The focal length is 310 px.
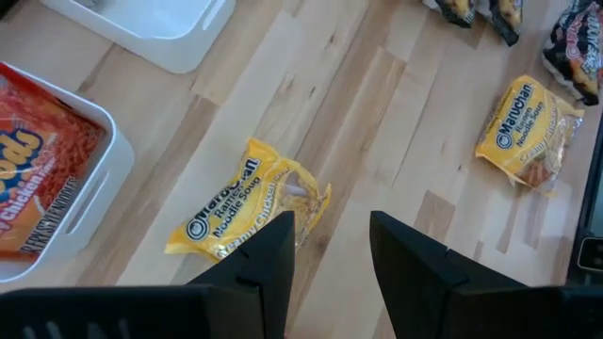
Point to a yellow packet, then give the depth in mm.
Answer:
(247, 203), 297 mm

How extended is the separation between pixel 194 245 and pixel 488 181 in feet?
1.218

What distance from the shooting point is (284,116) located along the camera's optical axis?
35.5cm

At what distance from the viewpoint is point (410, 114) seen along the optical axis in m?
0.393

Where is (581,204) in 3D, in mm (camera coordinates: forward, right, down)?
(431, 396, 46)

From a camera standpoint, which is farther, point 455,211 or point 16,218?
point 455,211

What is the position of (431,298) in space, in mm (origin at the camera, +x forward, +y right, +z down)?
(65, 27, 27)

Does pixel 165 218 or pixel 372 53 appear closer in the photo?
pixel 165 218

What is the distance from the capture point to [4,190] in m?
0.215

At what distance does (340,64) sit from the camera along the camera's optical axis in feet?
1.258

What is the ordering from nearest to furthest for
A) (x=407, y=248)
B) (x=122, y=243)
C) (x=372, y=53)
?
(x=407, y=248) < (x=122, y=243) < (x=372, y=53)

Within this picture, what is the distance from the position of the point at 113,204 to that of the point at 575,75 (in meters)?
0.618

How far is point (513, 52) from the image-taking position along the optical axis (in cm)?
45.2

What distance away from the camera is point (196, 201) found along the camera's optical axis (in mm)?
317

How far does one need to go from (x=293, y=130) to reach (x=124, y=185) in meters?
0.186

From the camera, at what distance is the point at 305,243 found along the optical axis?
335mm

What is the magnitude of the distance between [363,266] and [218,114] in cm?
23.5

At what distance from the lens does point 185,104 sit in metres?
0.332
